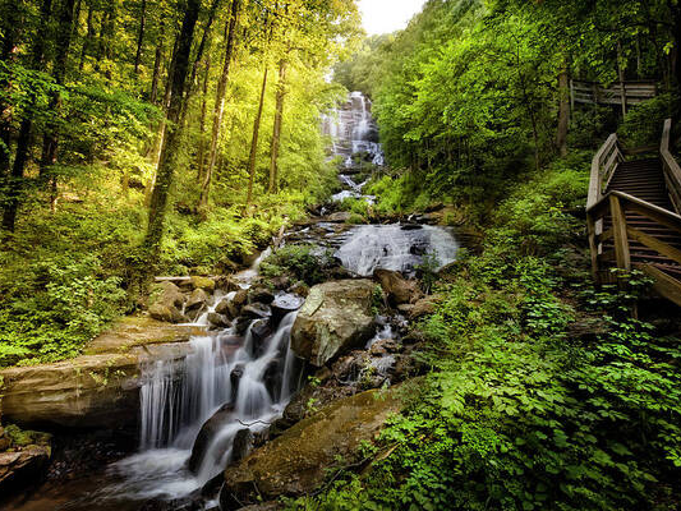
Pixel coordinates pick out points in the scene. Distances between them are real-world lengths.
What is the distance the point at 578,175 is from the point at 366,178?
72.0 ft

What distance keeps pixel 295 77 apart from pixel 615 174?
47.9ft

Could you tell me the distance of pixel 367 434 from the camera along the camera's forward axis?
365cm

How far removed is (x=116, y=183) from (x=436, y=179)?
15324mm

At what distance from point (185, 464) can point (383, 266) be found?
7.70 metres

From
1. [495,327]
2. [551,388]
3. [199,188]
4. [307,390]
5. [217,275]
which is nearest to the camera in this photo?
[551,388]

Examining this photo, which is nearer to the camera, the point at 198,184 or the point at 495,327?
the point at 495,327

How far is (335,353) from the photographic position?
18.8 feet

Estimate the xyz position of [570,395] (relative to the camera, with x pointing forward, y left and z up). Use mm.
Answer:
(3096, -2363, -1447)

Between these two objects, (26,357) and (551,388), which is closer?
(551,388)

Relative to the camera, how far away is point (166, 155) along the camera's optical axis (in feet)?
25.6

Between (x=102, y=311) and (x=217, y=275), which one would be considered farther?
(x=217, y=275)

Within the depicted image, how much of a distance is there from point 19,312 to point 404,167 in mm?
23248

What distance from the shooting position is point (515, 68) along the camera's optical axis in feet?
32.6

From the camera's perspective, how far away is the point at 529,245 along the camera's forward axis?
22.3 feet

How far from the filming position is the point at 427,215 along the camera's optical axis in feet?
51.6

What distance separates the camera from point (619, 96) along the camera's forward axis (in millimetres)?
16216

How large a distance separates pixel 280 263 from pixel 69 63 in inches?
308

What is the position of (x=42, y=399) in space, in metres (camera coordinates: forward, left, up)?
(4.24, 4.70, -2.26)

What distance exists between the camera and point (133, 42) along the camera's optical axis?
1102 centimetres

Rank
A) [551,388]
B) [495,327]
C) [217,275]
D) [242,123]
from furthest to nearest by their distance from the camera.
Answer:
[242,123] → [217,275] → [495,327] → [551,388]

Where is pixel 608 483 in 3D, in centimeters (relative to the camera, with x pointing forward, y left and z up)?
(223, -197, -168)

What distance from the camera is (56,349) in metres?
4.68
